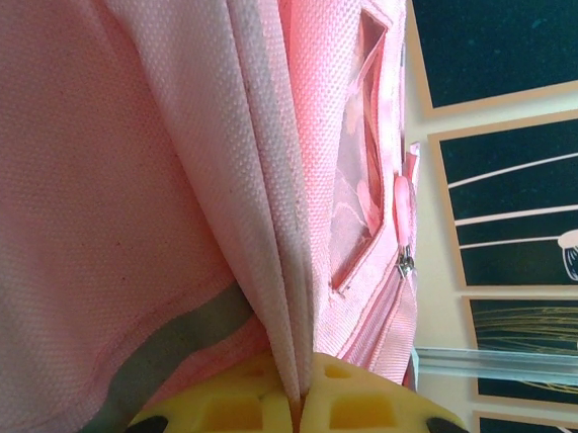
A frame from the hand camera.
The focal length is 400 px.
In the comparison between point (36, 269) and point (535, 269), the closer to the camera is point (36, 269).
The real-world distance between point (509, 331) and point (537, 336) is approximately 0.05 m.
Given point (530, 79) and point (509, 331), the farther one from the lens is point (509, 331).
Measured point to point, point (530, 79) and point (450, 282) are 0.36 m apart.
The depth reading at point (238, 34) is 0.06 m.
